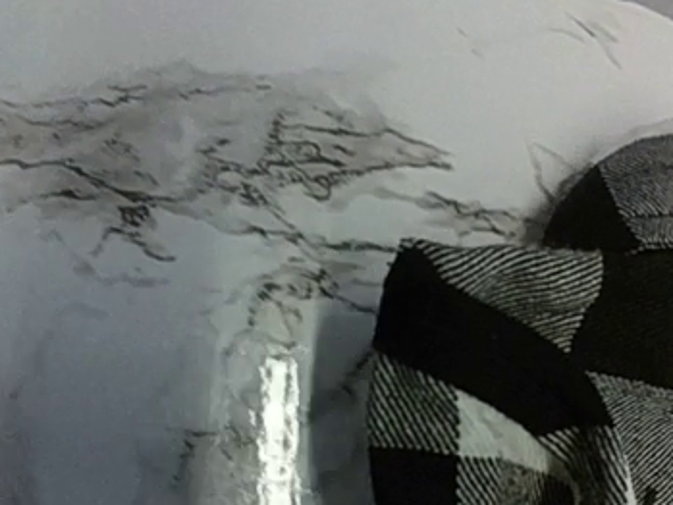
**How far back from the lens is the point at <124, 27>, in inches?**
around 5 inches

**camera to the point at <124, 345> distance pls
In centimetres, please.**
around 11 centimetres

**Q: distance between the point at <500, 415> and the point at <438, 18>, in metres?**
around 0.10 metres

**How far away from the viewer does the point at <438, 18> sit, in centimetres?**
around 15 centimetres

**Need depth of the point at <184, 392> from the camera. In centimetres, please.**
around 11 centimetres

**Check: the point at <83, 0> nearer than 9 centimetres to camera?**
nope

